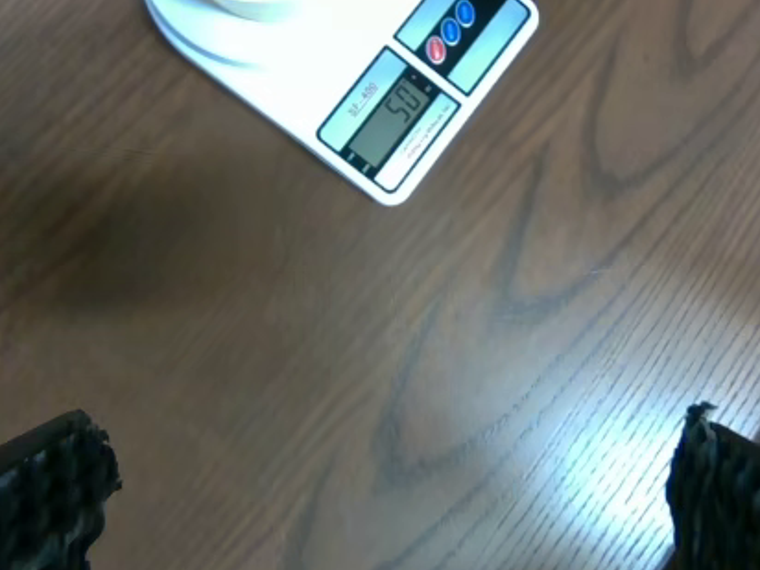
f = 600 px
### How far away along the pointing direction is the scale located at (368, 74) from the gripper fingertips, in cm?
27.9

### Should the hand be moved left or right to match up with the scale?
left

